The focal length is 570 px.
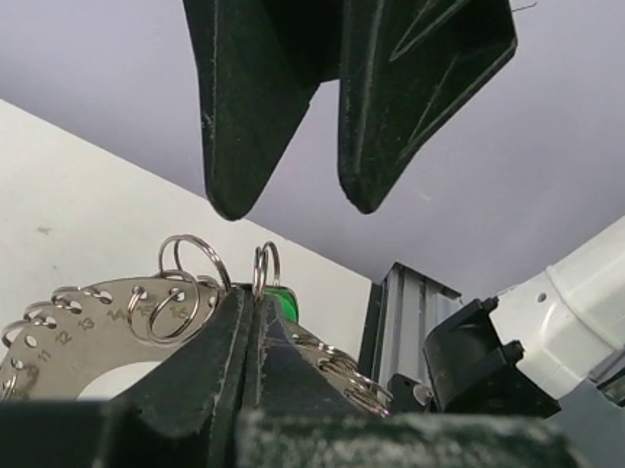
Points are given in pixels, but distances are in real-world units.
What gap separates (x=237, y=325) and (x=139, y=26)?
62.4 centimetres

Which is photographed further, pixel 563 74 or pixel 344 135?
pixel 563 74

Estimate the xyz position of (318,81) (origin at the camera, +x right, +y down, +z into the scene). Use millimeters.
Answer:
(2, -54, 205)

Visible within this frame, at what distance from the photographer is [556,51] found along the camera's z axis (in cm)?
58.9

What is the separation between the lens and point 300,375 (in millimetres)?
89

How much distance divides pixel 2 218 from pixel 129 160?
24.8 cm

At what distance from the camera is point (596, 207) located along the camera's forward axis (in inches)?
25.71

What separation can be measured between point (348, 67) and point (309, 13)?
0.222 ft

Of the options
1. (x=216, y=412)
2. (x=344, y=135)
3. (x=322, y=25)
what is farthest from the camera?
(x=322, y=25)

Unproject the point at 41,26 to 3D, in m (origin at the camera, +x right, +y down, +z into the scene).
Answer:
(-0.329, -0.252, 0.670)

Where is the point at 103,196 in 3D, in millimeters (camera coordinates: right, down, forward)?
(-220, -40, 587)

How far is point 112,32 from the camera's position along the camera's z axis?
0.659 meters

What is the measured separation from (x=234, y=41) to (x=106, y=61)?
581mm

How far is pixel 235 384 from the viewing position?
8.5cm

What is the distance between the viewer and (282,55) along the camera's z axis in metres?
0.184

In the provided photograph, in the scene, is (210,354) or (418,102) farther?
(418,102)

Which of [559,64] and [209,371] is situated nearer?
[209,371]

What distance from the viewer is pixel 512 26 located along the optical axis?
0.167 metres

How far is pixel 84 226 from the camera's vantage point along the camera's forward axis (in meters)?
0.534

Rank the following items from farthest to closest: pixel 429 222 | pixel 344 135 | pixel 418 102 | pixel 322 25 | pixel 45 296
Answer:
pixel 429 222
pixel 45 296
pixel 322 25
pixel 418 102
pixel 344 135

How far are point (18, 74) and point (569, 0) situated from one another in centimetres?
63.9

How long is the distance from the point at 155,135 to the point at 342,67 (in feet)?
2.010

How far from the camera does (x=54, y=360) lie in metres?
0.171
